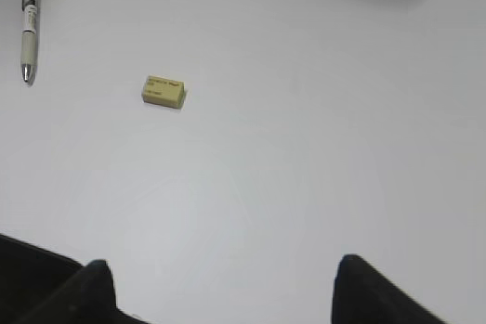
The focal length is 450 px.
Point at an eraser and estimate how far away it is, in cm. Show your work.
Position in the image: (160, 91)
Endpoints: (144, 88), (184, 96)
Size in the image = sqrt((184 - 144)**2 + (96 - 88)**2) = 41 px
Physical size ~ 3.4 cm
Distance = focal length * physical size / size in the image = 450 * 3.4 / 41 = 37.3 cm
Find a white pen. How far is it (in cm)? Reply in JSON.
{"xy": [28, 51], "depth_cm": 40.5}
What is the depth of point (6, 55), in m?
0.413
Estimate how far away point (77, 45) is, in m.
0.417
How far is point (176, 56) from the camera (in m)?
0.412
